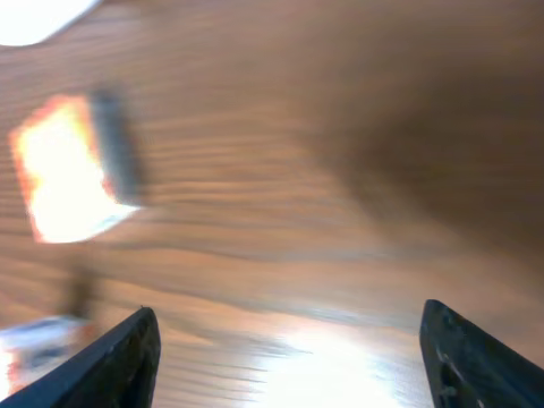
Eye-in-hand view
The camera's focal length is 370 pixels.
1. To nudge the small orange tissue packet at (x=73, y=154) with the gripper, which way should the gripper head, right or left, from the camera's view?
Left.
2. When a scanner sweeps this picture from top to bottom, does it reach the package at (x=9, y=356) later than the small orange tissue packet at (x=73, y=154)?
Yes.
